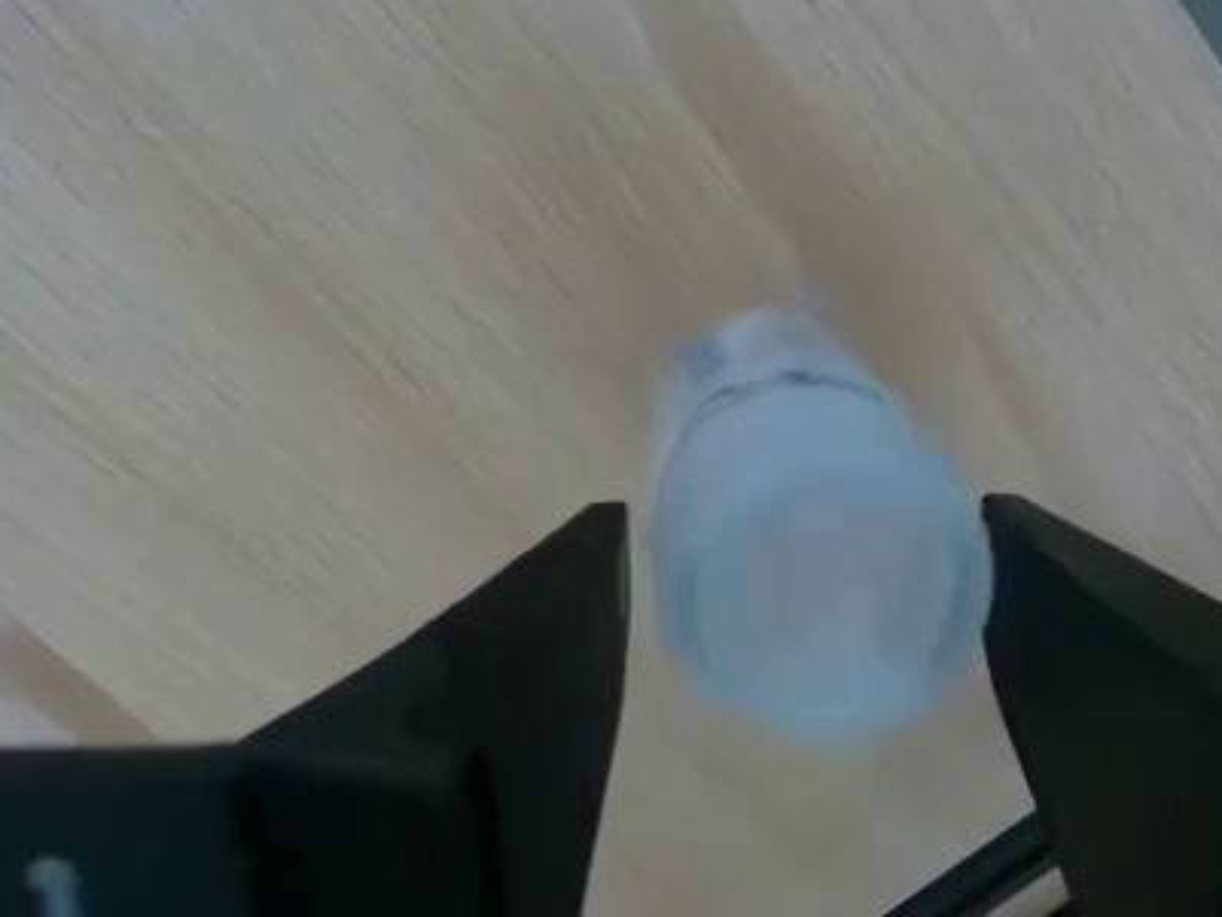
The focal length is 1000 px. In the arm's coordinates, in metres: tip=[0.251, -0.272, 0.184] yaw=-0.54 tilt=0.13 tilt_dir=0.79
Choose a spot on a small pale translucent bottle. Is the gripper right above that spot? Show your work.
Small pale translucent bottle: at (812, 537)
Going straight down, the gripper lands at: (801, 548)
Offset right in the image ~ -0.002 m
Offset up in the image ~ 0.008 m
Image right, in the arm's axes = (cos(yaw), sin(yaw)) = (cos(-0.54), sin(-0.54)) = (0.858, -0.514)
Image up, in the arm's axes = (-sin(yaw), cos(yaw)) = (0.514, 0.858)
Move = offset right * image right + offset up * image up = -0.002 * (0.858, -0.514) + 0.008 * (0.514, 0.858) = (0.002, 0.008) m
New position = tip + move = (0.251, -0.272) + (0.002, 0.008) = (0.253, -0.264) m
Distance to move = sqrt(0.002**2 + 0.008**2) = 0.008 m
Lined up (within 0.02 m)? 0.008 < 0.02, so yes
